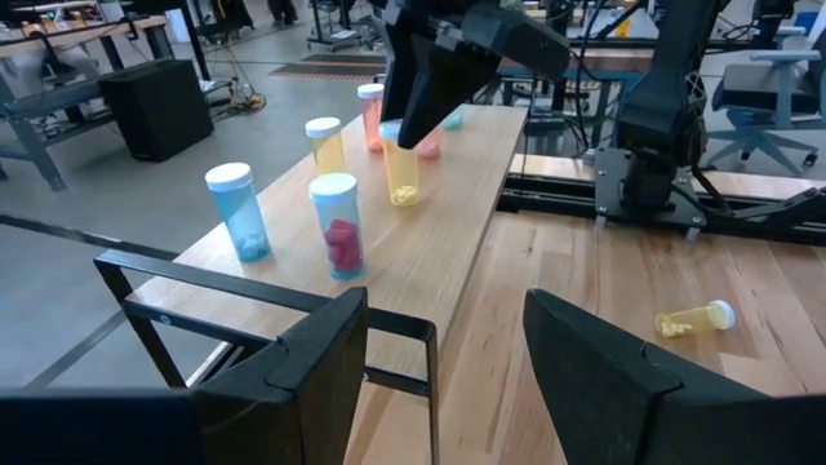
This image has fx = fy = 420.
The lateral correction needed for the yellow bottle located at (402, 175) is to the left.
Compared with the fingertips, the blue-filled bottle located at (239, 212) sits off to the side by 4.7 in left.
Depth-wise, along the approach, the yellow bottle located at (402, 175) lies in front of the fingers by 8.2 in.
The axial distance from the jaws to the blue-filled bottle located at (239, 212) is 5.9 in.
